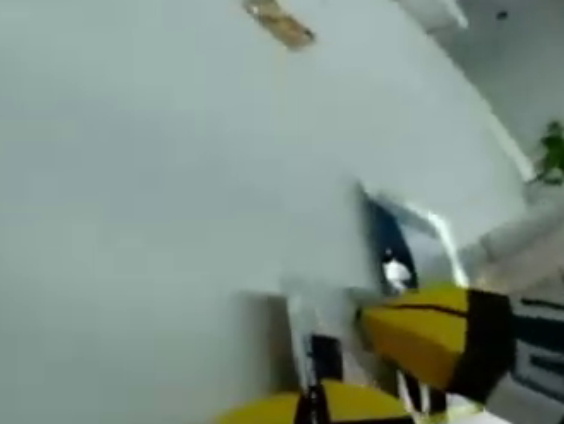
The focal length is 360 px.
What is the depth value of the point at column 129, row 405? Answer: about 9 cm
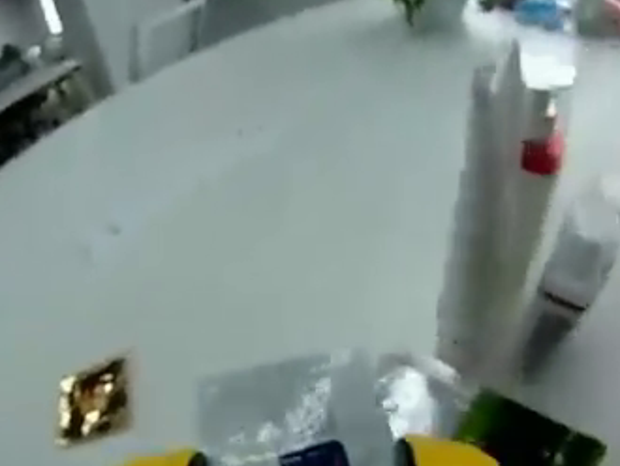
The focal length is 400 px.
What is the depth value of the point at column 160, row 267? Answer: about 35 cm
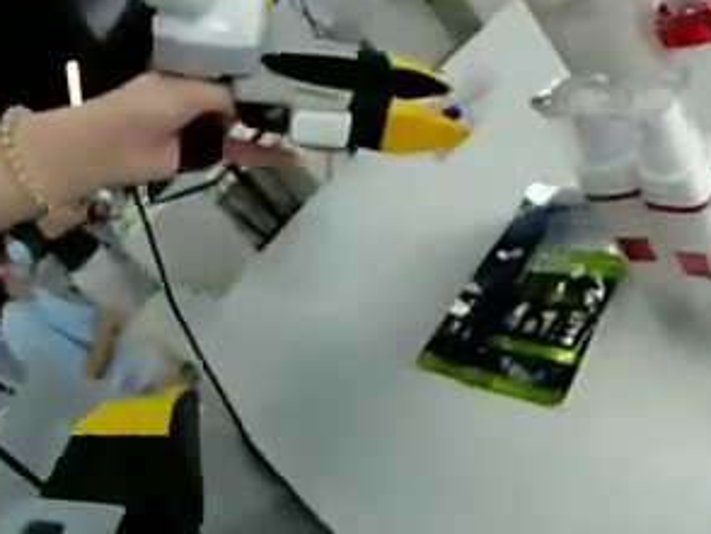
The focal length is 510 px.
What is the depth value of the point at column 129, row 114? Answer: about 28 cm
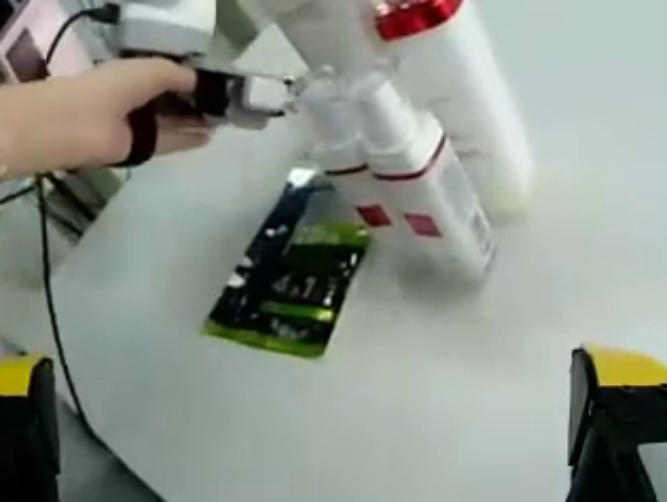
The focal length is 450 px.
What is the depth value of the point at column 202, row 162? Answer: about 55 cm
